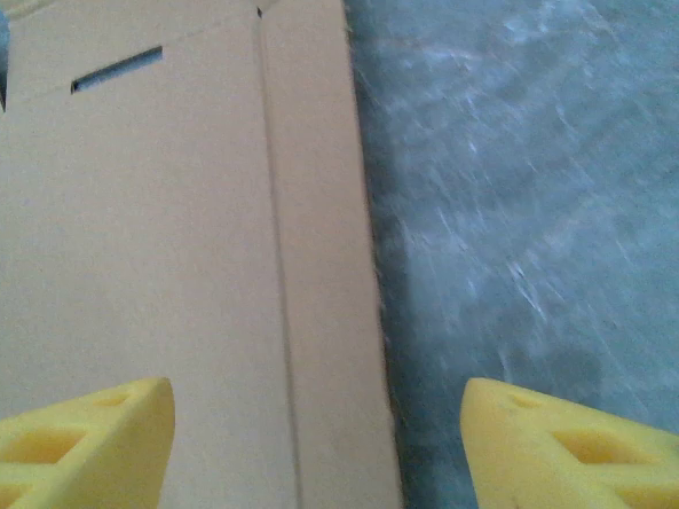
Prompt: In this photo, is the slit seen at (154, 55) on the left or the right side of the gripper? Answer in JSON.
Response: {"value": "left"}

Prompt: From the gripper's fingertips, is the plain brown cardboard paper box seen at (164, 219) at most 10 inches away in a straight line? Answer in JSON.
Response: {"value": true}

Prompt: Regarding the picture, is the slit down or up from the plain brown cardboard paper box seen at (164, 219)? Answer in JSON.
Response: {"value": "up"}

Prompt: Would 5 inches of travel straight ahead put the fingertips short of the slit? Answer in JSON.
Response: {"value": true}

